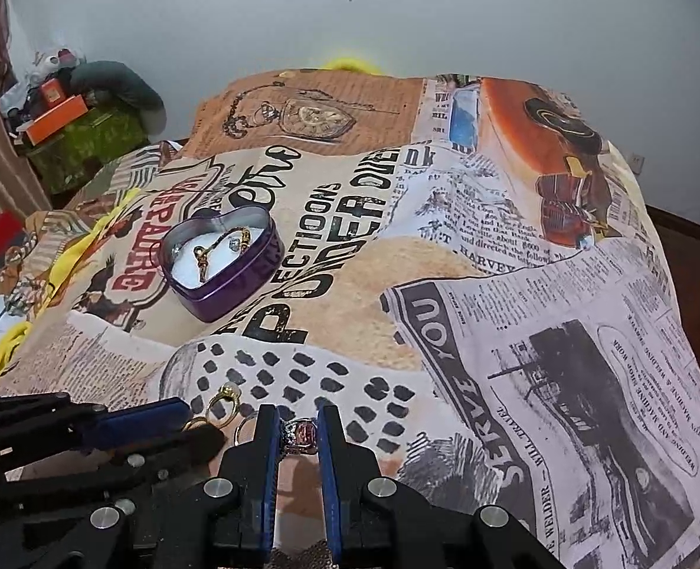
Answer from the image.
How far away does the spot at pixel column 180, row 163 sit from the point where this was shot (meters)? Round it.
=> About 0.51 m.
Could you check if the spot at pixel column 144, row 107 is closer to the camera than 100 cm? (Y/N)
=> N.
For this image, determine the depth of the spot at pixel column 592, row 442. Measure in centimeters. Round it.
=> About 16 cm.
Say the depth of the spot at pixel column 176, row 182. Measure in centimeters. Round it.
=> About 46 cm.
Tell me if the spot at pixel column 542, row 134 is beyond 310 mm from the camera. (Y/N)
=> Y.
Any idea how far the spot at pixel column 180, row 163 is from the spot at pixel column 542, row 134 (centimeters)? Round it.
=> About 58 cm.
